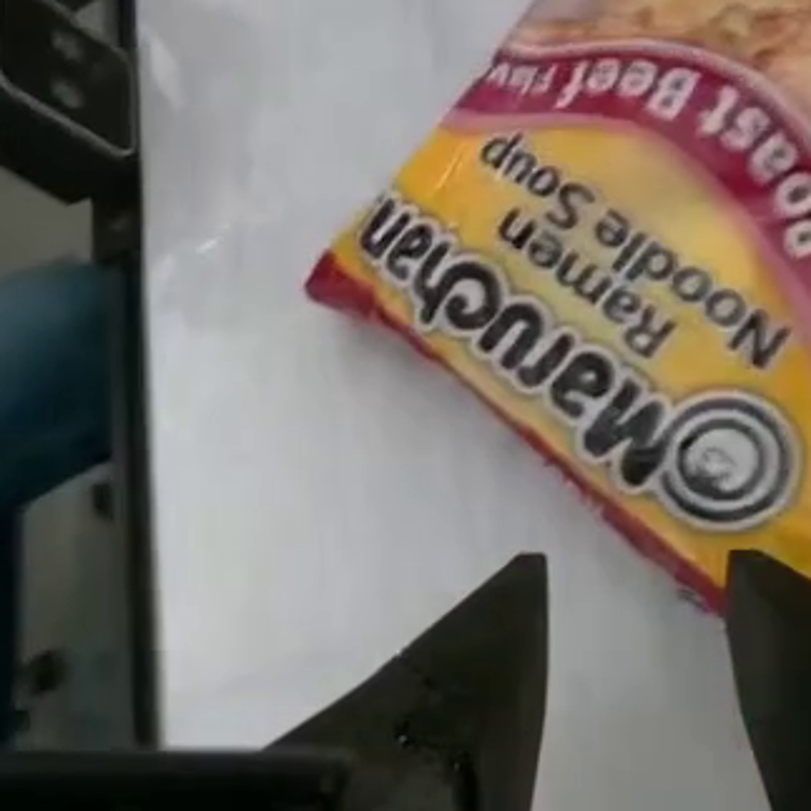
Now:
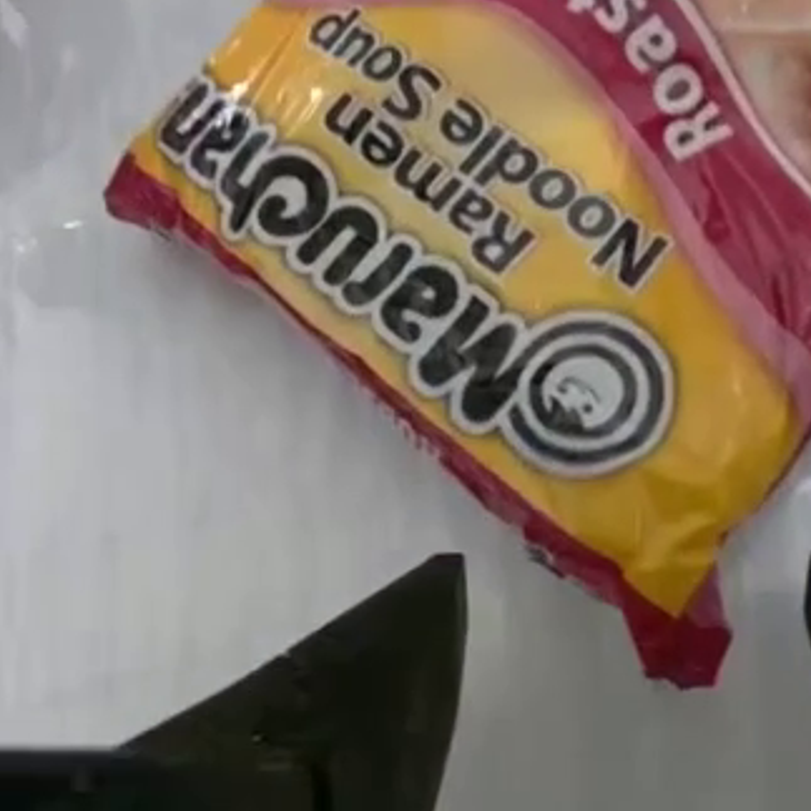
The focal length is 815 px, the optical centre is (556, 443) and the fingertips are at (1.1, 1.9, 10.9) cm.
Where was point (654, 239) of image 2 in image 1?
[779, 327]
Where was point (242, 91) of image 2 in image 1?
[425, 204]
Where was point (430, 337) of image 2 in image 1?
[592, 413]
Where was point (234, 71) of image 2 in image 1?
[417, 186]
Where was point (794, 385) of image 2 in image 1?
out of view
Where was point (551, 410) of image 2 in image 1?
[695, 475]
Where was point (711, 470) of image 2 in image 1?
out of view
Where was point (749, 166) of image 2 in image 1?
out of view
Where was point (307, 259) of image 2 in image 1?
[486, 348]
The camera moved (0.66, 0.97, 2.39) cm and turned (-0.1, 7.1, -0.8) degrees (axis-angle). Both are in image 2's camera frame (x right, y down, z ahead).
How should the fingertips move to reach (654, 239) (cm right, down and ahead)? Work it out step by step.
In image 1: (779, 327)
Lens distortion: small
Corrected for the turn = (779, 327) rotated by (0.1, -7.1, 0.8) degrees = (675, 331)
Shift in y = 331 - 239 = 92 px
Pixels from centre = 331 - 443 = -112 px
Depth = (focal length * move down - pixels from centre * move ahead) / shift = (815 * 0.97 - (-112) * 2.39) / 92 = (790.55 - (-267.68)) / 92 = 1058.23 / 92 = 11.5 cm
Right of the camera = (x - centre x) * depth / focal length = (654 - 556) * 11.5 / 815 = 1.4 cm
Down from the camera = (y - centre y) * depth / focal length = (239 - 443) * 11.5 / 815 = -2.9 cm
Offset = (right, down, depth) - fingertips = (1.4, -2.9, 11.5) - (1.1, 1.9, 10.9) = (0.3, -4.8, 0.6) cm
Is that point where the fingertips would close? no
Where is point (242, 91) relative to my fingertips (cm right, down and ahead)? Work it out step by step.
In image 1: (425, 204)
Lens distortion: small
Corrected for the turn = (425, 204) rotated by (0.1, -7.1, 0.8) degrees = (322, 193)
Shift in y = 193 - 91 = 102 px
Pixels from centre = 193 - 443 = -250 px
Depth = (focal length * move down - pixels from centre * move ahead) / shift = (815 * 0.97 - (-250) * 2.39) / 102 = (790.55 - (-597.5)) / 102 = 1388.05 / 102 = 13.6 cm
Right of the camera = (x - centre x) * depth / focal length = (242 - 556) * 13.6 / 815 = -5.2 cm
Down from the camera = (y - centre y) * depth / focal length = (91 - 443) * 13.6 / 815 = -5.9 cm
Offset = (right, down, depth) - fingertips = (-5.2, -5.9, 13.6) - (1.1, 1.9, 10.9) = (-6.3, -7.8, 2.7) cm
Is that point where the fingertips would close? no
